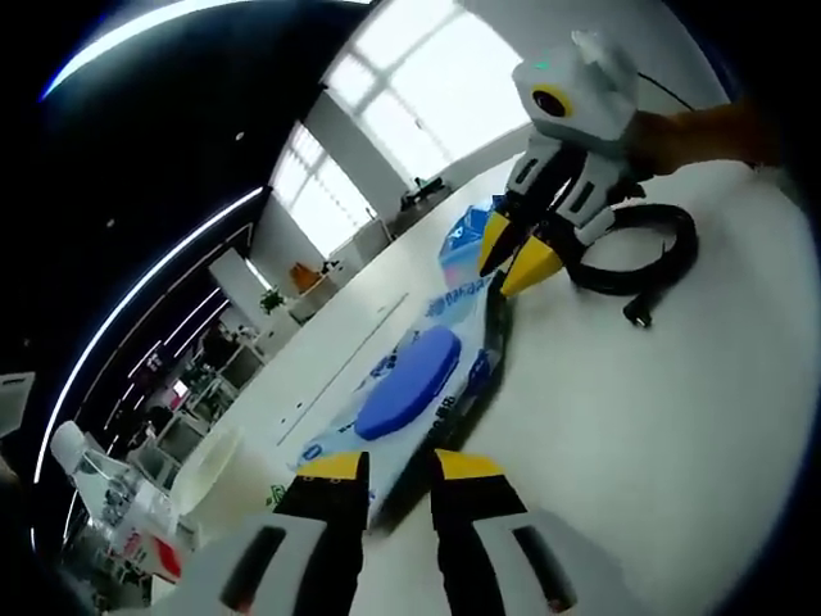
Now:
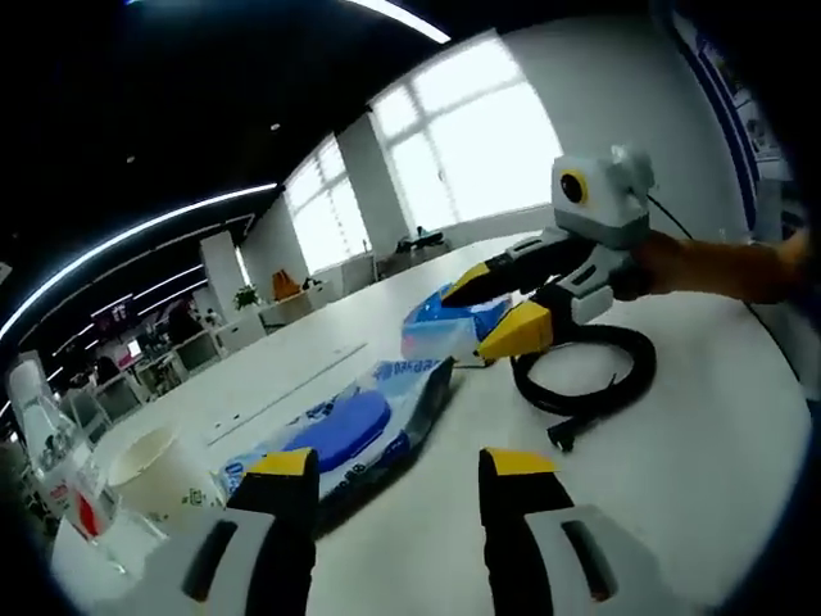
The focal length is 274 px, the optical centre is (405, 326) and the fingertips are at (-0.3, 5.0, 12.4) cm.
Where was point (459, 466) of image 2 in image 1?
[547, 370]
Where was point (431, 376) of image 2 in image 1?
[488, 294]
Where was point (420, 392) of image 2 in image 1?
[482, 309]
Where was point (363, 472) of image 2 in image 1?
[454, 405]
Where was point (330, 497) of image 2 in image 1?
[427, 442]
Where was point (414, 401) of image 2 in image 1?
[481, 319]
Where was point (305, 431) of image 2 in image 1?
[375, 392]
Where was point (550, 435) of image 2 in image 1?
[627, 315]
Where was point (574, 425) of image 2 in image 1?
[644, 300]
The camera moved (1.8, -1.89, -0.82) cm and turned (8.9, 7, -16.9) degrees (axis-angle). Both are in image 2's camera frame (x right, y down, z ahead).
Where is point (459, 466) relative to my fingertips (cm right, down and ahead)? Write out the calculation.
Same point in image 1: (547, 370)
Lens distortion: too large to triangulate
Estimated depth ≈ 15.3 cm
Right of the camera ≈ 3.4 cm
Down from the camera ≈ 8.8 cm
From the fingertips = (right, down, depth) - fingertips = (3.4, 8.8, 15.3) - (-0.3, 5.0, 12.4) = (3.7, 3.8, 2.9) cm
Between the fingers? no
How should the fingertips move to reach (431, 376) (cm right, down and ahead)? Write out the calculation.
Same point in image 1: (488, 294)
Lens distortion: too large to triangulate
Estimated depth ≈ 21.6 cm
Right of the camera = (x - centre x) × depth / focal length = (431 - 405) × 21.6 / 274 = 2.0 cm
Down from the camera = (y - centre y) × depth / focal length = (376 - 326) × 21.6 / 274 = 3.9 cm
From the fingertips = (right, down, depth) - fingertips = (2.0, 3.9, 21.6) - (-0.3, 5.0, 12.4) = (2.3, -1.1, 9.2) cm
Between the fingers? no
